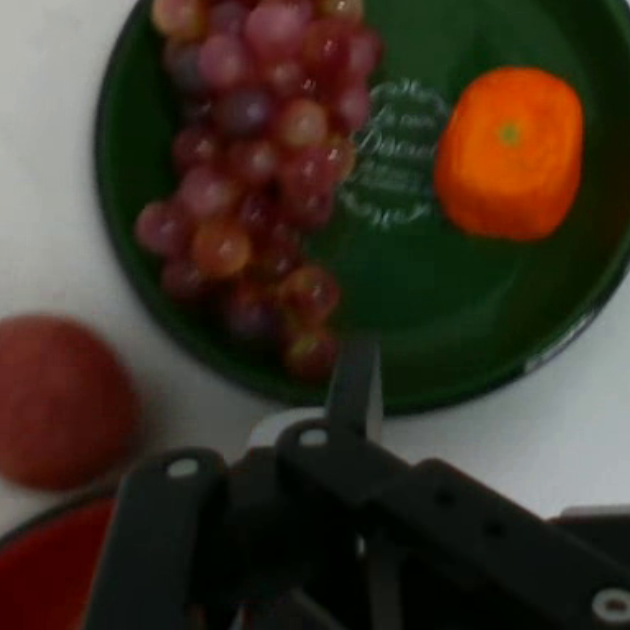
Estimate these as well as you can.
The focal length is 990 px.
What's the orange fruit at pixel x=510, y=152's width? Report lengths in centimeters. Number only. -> 5.3
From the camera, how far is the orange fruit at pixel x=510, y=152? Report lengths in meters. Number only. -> 0.357
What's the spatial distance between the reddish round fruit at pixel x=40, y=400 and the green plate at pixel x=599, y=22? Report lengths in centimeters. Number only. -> 25.4
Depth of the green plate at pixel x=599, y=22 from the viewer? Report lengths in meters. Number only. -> 0.404
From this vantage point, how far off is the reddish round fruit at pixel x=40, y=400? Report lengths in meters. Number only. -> 0.336
